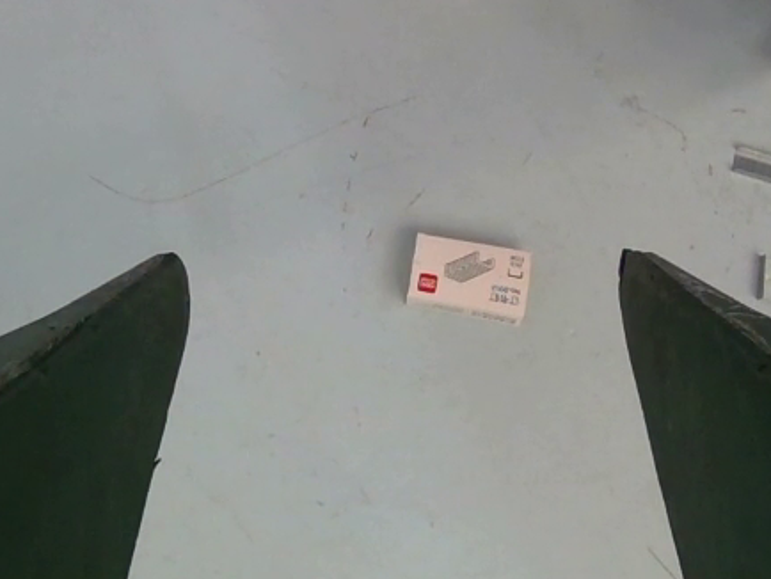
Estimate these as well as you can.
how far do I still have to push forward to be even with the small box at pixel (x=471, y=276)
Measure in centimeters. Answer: The axial distance from the jaws to the small box at pixel (x=471, y=276) is 10.7 centimeters.
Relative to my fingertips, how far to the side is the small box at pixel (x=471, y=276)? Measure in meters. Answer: To be in line with the small box at pixel (x=471, y=276), the fingertips should slide 0.030 meters right.
